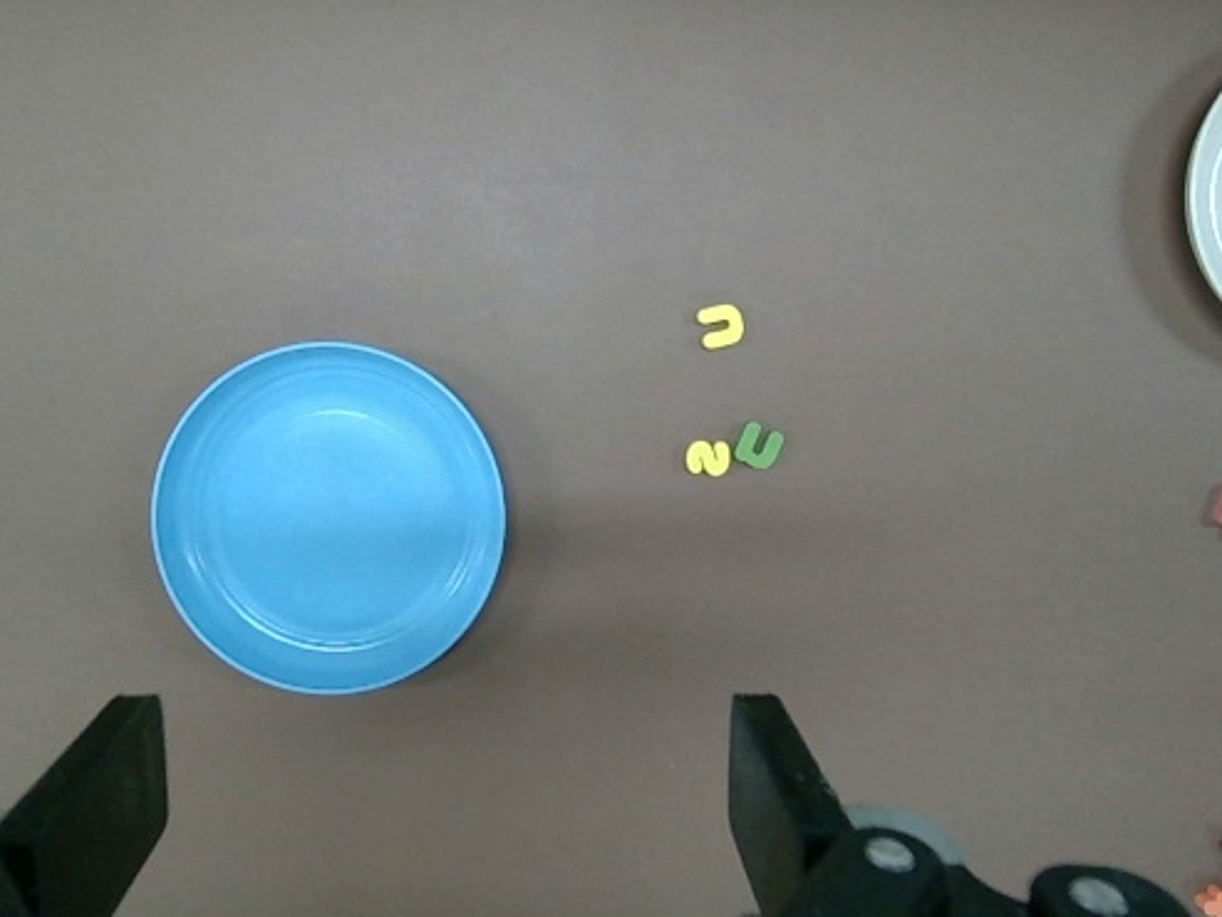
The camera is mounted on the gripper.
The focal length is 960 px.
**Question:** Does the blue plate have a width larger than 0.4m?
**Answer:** no

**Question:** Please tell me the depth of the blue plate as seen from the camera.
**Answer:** 0.556m

